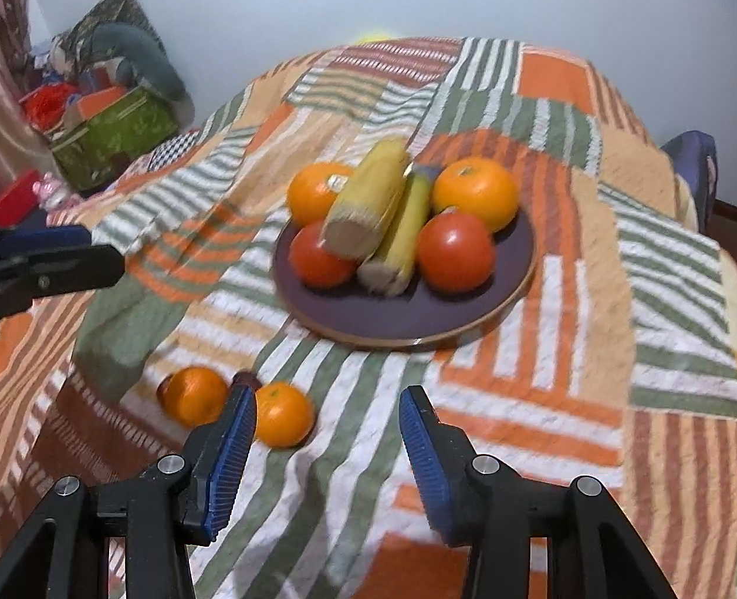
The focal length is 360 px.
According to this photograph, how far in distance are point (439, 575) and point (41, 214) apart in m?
1.112

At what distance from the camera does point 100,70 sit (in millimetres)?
971

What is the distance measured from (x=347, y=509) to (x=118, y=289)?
261mm

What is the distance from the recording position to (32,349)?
252 mm

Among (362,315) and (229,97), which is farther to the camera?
(229,97)

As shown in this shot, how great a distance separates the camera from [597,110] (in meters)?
0.380

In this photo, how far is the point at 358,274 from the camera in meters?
0.232

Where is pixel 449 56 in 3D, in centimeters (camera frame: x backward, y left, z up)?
(-47.8, -14.1, 38.6)

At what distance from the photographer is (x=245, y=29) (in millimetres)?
1054

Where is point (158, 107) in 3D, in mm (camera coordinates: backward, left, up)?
(-1247, 903, 871)

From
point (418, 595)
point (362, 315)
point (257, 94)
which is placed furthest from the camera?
point (257, 94)

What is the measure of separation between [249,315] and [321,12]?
1267 millimetres

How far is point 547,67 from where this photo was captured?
0.438 metres

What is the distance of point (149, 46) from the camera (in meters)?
1.018

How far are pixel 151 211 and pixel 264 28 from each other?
1167 mm

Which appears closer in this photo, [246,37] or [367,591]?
[367,591]

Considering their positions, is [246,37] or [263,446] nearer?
[263,446]

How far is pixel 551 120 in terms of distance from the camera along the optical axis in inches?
13.56

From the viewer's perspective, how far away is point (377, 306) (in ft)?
0.760

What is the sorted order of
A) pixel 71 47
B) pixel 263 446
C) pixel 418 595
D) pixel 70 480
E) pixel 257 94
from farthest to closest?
pixel 71 47, pixel 257 94, pixel 263 446, pixel 418 595, pixel 70 480

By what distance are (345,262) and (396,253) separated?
0.107 ft

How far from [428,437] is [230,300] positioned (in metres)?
0.199

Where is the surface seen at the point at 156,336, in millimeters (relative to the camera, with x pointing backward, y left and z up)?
(-242, 161, -28)
